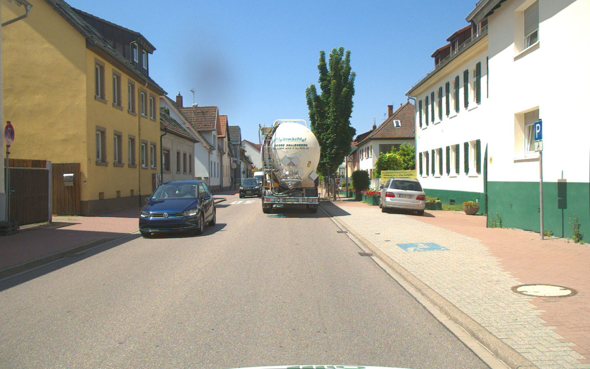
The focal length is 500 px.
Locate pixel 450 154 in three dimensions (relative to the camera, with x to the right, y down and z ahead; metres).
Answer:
(8.86, -1.53, 29.29)

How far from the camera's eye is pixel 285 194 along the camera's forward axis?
66.6 ft

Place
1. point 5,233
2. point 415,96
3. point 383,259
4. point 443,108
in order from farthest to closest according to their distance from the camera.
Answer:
point 415,96, point 443,108, point 5,233, point 383,259

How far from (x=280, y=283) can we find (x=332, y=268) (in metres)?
1.60

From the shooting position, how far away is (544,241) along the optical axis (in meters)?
10.8

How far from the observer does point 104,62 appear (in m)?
22.2

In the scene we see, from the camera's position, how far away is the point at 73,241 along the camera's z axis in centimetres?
1263

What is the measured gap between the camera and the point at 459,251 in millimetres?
10083

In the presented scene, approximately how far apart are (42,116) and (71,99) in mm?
1318

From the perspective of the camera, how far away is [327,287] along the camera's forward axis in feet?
23.7

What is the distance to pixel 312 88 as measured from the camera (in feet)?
103

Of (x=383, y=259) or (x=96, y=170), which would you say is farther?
(x=96, y=170)

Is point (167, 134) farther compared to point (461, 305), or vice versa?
point (167, 134)

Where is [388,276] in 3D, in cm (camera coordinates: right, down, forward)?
(144, 147, 805)

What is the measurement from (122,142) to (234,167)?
43.2 m

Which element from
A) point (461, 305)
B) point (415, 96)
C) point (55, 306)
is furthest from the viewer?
point (415, 96)

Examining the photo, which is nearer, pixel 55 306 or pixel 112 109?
pixel 55 306

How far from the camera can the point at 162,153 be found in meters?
32.2

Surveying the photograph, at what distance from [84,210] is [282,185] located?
8105mm

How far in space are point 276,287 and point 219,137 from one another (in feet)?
180

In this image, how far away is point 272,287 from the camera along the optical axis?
7.21 metres

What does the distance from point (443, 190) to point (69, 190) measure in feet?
69.1

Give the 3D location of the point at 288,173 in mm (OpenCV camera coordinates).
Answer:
(-462, -307, 19905)
